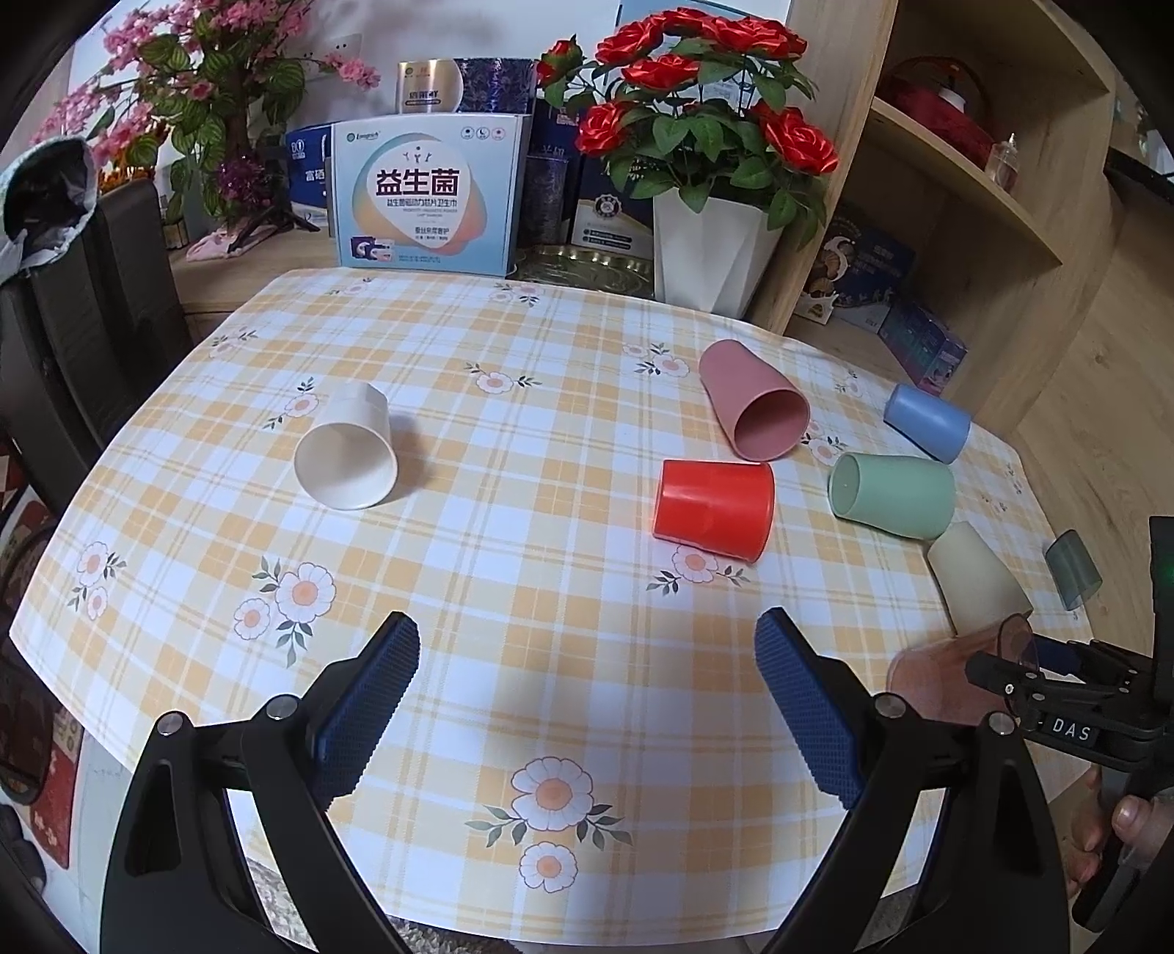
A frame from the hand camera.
estimated depth of the pink cup at pixel (764, 415) ... 38 centimeters.
farther target (the blue cup at pixel (931, 422), the red cup at pixel (711, 505)) ... The blue cup.
the white cup at pixel (344, 461) camera distance ... 26 centimeters.
grip width for the red cup at pixel (711, 505) ... 7 centimeters.
